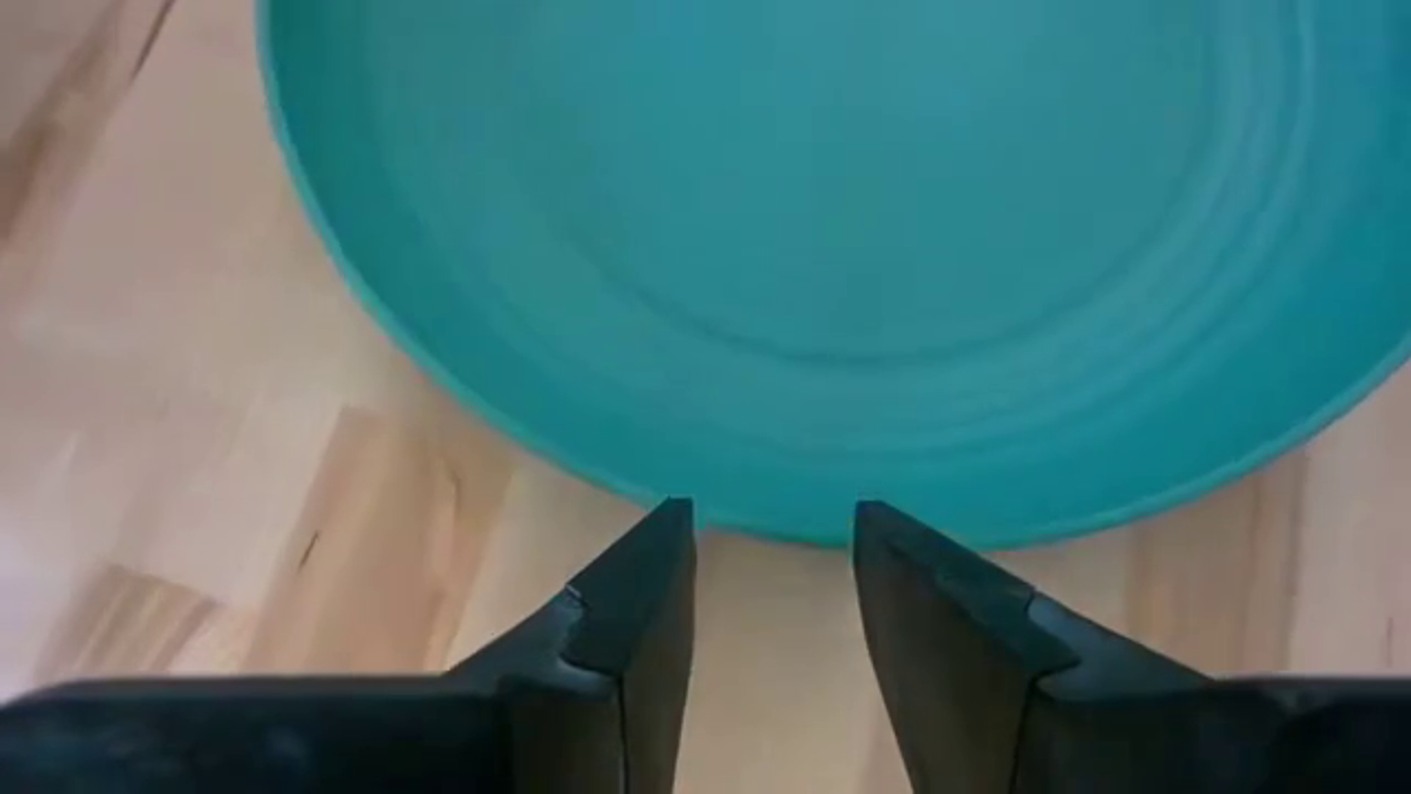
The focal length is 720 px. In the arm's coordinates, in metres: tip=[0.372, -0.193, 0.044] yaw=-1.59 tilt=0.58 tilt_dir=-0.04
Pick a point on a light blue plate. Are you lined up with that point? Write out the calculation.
Light blue plate: at (953, 256)
Where the gripper would land: (765, 536)
Error right in the image ≈ 0.043 m
Error up in the image ≈ 0.060 m
Image right, in the arm's axes = (cos(yaw), sin(yaw)) = (cos(-1.59), sin(-1.59)) = (-0.019, -1.000)
Image up, in the arm's axes = (-sin(yaw), cos(yaw)) = (1.000, -0.019)
Move = error right × image right + error up × image up = 0.043 × (-0.019, -1.000) + 0.060 × (1.000, -0.019) = (0.059, -0.044) m
Goal = tip + move = (0.372, -0.193) + (0.059, -0.044) = (0.431, -0.237) m
Length of the move = √(0.059² + (-0.044)²) = 0.074 m
Lined up (within 0.02 m)? 0.074 ≥ 0.02, so no
